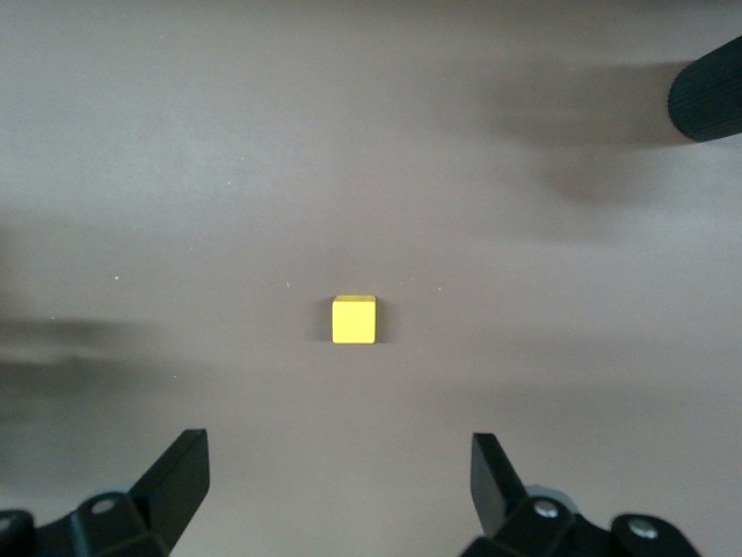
The Euclidean distance from the gripper fingertips to the small bright yellow cube located at (x=354, y=312) is 36.1 cm.
